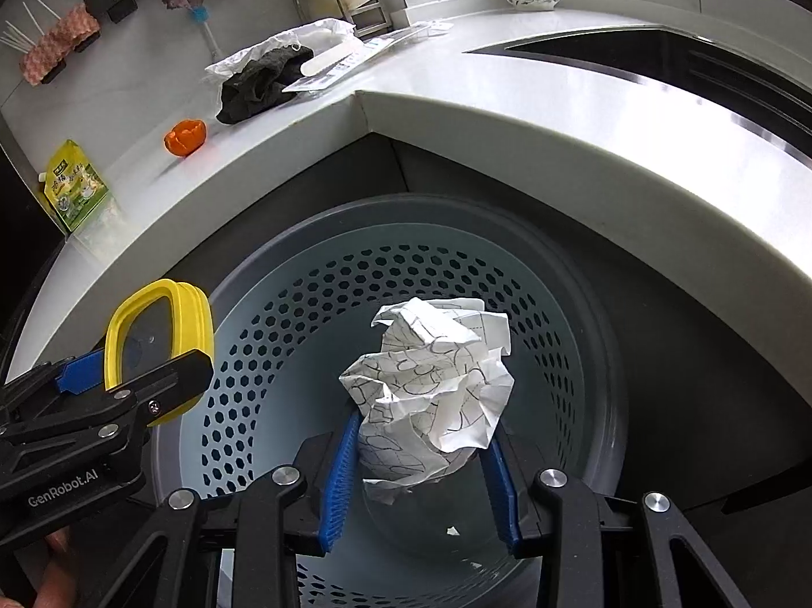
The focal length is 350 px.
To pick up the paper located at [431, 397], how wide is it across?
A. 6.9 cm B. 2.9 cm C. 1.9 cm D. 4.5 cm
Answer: D
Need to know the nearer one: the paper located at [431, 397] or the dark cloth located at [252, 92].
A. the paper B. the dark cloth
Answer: A
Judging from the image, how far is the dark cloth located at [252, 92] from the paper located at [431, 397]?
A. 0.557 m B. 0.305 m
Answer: B
